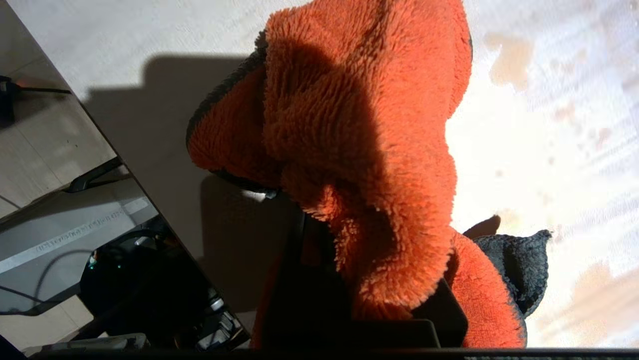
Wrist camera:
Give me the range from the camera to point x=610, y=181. roughly 0.139m
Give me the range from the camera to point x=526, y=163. roughly 0.132m
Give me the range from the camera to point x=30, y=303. roughly 0.555m
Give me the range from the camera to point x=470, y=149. roughly 0.129m
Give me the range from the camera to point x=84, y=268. roughly 0.560m
